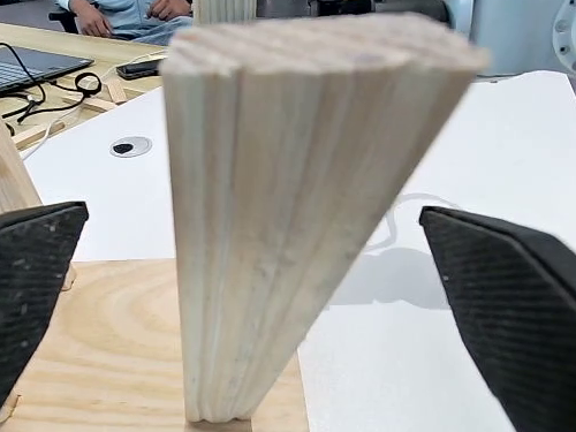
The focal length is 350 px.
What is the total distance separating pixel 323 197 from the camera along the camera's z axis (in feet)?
0.205

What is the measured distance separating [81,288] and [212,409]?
12.7 centimetres

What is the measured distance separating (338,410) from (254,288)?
0.590 feet

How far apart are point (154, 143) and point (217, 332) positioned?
447 mm

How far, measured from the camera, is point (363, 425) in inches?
8.66

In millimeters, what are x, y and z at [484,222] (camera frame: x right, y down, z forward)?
(42, 1, 80)

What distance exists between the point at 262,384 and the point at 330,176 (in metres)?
0.093

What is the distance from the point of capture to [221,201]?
0.207 feet

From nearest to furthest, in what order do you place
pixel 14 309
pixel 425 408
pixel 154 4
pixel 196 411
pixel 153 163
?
pixel 14 309
pixel 196 411
pixel 425 408
pixel 153 163
pixel 154 4

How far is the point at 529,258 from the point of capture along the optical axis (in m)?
0.067

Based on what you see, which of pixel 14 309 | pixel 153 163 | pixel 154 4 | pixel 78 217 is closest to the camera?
pixel 14 309

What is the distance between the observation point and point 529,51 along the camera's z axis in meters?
0.224

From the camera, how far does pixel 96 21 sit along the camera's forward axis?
111.7 centimetres

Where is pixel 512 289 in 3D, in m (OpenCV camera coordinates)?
(0.041, 0.014, 0.070)

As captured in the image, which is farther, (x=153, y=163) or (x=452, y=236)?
(x=153, y=163)

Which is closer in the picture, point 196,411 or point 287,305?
point 287,305

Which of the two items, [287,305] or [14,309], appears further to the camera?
[287,305]

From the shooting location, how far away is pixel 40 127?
507 mm

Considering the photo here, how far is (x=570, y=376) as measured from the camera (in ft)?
0.188

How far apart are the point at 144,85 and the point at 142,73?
5.9cm

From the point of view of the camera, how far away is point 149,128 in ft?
1.703

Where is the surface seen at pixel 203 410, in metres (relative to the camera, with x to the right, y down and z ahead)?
(-0.036, 0.082, 0.147)
